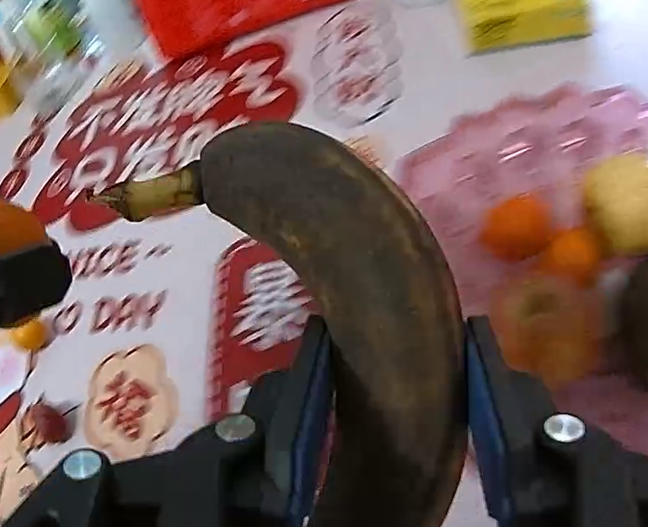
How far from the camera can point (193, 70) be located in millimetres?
587

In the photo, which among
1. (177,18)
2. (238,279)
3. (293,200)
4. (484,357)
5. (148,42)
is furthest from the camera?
(148,42)

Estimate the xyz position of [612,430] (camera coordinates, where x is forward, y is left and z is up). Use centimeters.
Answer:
(23.3, -14.8, -9.4)

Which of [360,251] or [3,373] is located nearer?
[360,251]

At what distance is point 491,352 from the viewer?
0.10 meters

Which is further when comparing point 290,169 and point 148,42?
point 148,42

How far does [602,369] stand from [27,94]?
0.74m

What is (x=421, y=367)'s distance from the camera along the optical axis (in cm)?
10.0

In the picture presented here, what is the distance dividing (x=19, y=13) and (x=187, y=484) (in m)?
0.84

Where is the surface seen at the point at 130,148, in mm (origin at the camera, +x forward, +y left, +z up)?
(529, 216, 119)

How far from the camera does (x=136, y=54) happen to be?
0.66 metres

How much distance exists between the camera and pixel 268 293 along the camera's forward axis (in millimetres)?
378

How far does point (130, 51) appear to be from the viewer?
671mm

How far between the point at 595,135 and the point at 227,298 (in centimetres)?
29.6

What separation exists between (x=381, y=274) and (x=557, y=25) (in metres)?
0.46

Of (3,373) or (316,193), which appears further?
(3,373)

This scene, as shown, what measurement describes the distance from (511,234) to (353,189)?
0.21m

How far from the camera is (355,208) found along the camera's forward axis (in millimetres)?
112

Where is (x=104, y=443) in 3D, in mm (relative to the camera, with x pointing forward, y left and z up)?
(342, 164, -135)

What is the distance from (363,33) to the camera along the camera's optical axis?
53.9cm

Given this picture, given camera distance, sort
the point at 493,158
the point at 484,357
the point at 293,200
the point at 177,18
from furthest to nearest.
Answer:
the point at 177,18 → the point at 493,158 → the point at 293,200 → the point at 484,357

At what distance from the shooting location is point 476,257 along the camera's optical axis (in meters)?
0.32

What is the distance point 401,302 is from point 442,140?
0.25 m
